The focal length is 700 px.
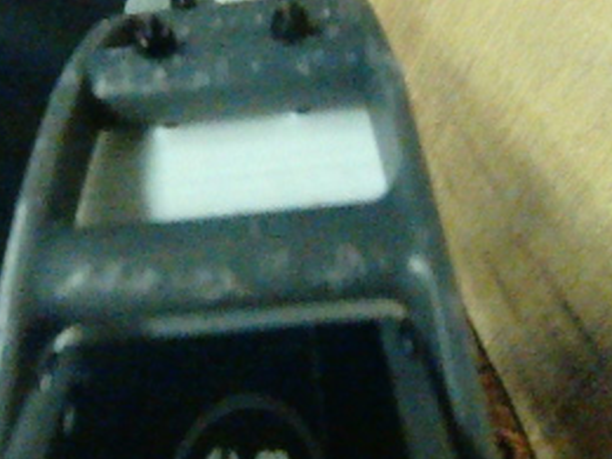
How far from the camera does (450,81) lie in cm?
25.4

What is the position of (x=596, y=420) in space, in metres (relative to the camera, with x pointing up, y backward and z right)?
(-0.041, -0.181, 0.064)

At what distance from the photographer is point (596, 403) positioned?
0.181 m

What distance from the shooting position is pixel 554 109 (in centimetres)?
20.6

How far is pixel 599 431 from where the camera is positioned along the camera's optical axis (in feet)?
0.589

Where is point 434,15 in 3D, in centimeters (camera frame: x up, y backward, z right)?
(8.4, -27.3, 5.1)

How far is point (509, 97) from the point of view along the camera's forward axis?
0.733ft

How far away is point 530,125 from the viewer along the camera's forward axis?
0.700 feet

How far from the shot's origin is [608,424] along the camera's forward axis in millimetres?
178

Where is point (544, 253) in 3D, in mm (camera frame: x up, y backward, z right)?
(-5, -201, 63)

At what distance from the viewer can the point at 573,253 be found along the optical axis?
0.631 feet

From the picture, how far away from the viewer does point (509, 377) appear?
0.207m
